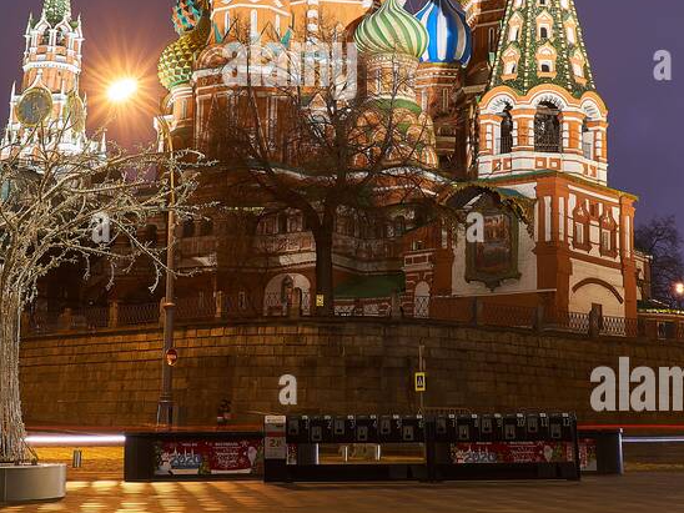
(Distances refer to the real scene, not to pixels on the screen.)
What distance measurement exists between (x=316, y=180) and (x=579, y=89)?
1682 cm

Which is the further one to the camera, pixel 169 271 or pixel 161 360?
pixel 161 360

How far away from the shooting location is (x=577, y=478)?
19.9 m

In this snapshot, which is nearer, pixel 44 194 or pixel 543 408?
pixel 44 194

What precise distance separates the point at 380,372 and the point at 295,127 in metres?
11.4

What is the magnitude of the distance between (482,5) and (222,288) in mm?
28005

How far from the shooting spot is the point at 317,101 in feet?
161

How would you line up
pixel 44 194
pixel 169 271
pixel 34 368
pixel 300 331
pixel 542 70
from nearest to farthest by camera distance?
pixel 44 194 → pixel 169 271 → pixel 300 331 → pixel 34 368 → pixel 542 70

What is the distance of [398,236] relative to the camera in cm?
4891

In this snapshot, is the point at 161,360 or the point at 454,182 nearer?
the point at 161,360

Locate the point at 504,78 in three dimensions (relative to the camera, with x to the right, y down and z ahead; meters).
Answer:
(7.25, -7.96, 50.78)

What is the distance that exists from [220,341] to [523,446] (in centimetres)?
1737

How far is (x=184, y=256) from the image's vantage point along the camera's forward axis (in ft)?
158

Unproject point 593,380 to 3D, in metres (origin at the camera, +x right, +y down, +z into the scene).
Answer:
(8.73, 4.22, 41.04)

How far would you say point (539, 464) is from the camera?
20.0m

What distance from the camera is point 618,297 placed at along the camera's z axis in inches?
1976

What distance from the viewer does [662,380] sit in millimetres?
43634

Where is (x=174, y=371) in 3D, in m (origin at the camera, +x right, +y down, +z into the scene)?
(-5.27, 3.56, 36.29)

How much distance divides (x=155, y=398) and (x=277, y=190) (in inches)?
307

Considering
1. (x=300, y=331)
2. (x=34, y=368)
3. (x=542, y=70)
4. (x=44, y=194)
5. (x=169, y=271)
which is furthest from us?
(x=542, y=70)

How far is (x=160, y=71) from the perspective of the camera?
65.7 metres

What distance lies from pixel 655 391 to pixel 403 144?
13.7 m

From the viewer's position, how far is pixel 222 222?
4482 cm
